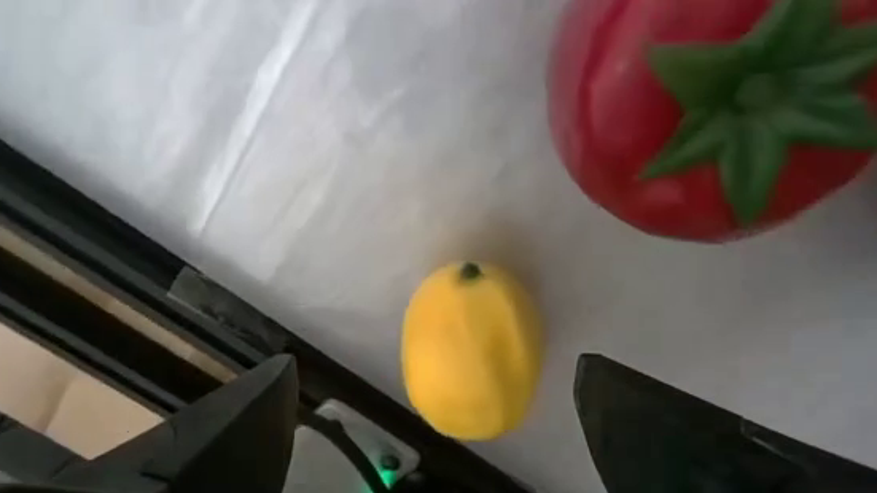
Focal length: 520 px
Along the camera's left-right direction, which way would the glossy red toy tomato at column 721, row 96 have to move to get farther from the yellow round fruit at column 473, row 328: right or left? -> Right.
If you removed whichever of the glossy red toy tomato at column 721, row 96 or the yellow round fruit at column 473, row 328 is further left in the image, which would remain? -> The glossy red toy tomato.
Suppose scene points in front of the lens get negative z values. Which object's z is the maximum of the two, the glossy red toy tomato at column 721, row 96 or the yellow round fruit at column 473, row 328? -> The glossy red toy tomato.
